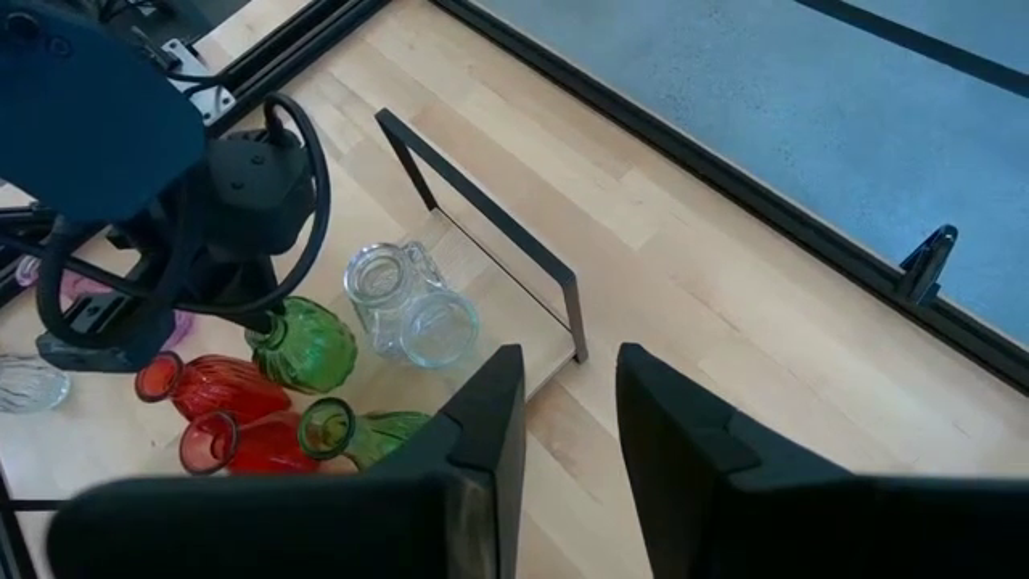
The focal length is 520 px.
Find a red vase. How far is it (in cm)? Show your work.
Pixel: (219, 383)
Endpoints: (135, 383), (284, 393)
Size in the image = √((284 − 135)² + (393 − 383)²) = 149 px
Real size ≈ 11.1 cm
Distance from the camera = focal length × real size / size in the image = 520 × 11.1 / 149 = 38.7 cm
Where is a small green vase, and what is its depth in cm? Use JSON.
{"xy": [338, 433], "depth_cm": 30.0}
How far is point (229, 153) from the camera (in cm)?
26.0
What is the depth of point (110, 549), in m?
0.037
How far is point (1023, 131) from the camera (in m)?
1.334
